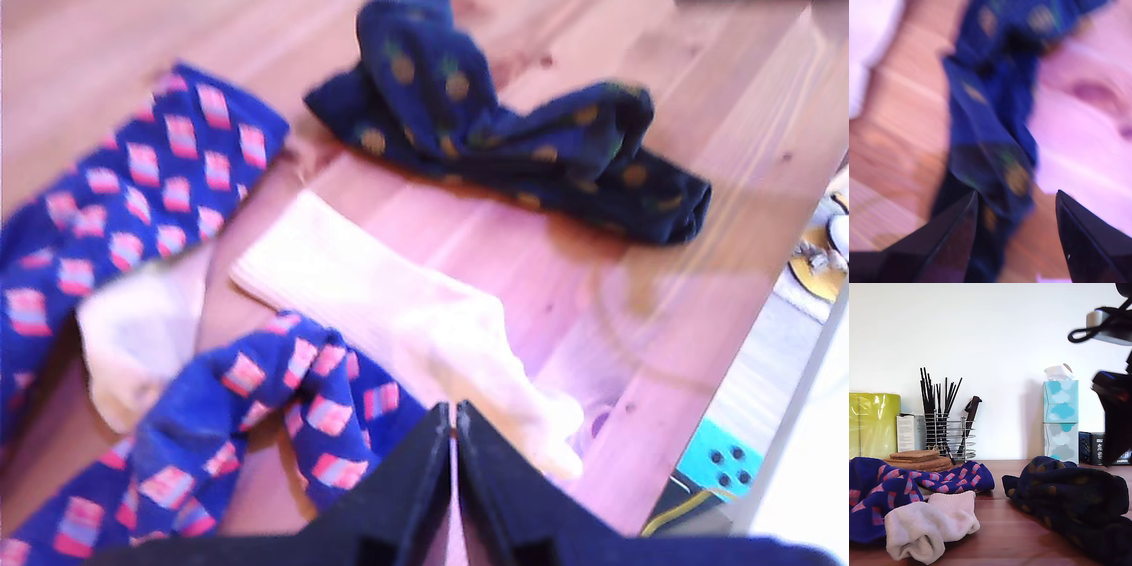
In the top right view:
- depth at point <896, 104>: 0.235 m
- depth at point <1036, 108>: 0.218 m
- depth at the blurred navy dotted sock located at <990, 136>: 0.192 m
